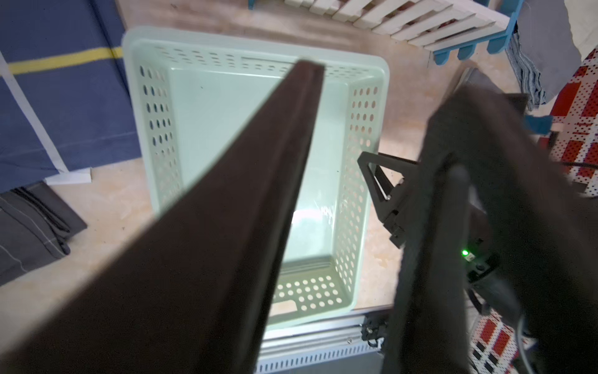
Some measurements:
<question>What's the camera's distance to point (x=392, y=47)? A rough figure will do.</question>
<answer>32 centimetres</answer>
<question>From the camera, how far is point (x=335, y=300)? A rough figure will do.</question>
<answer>34 centimetres</answer>
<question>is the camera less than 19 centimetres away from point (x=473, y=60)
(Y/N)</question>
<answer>N</answer>
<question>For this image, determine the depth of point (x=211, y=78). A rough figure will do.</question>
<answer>27 centimetres</answer>
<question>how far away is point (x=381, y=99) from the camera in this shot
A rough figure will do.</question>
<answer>26 centimetres</answer>
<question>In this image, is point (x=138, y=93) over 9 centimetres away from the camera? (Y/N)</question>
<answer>Y</answer>
